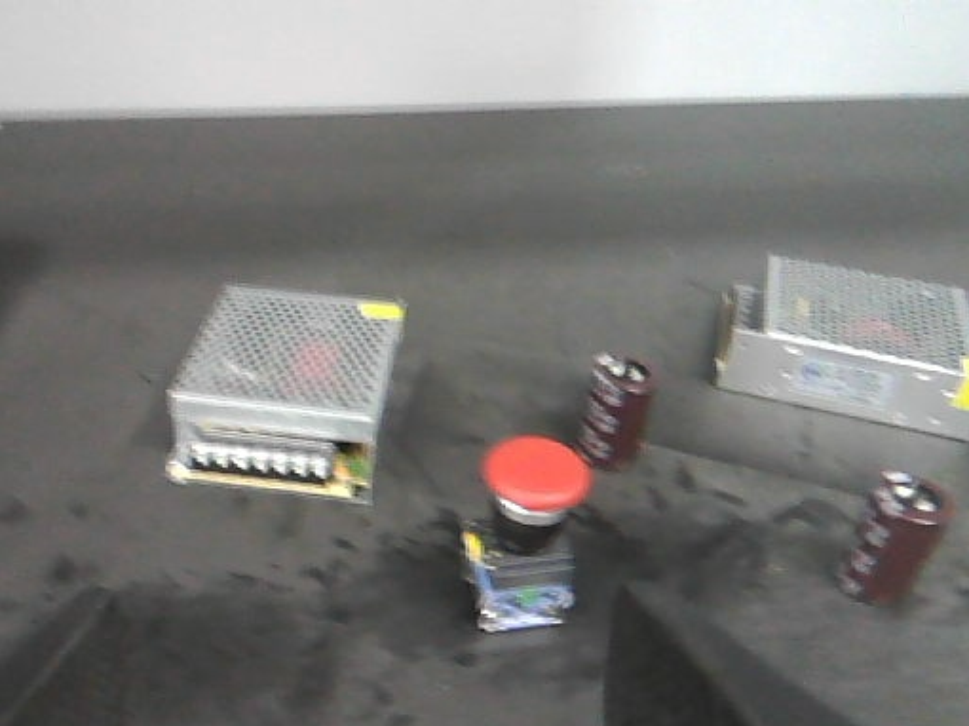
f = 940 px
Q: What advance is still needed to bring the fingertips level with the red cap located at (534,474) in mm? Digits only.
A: 215
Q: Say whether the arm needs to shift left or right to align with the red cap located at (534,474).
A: right
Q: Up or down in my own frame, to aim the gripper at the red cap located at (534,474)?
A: down
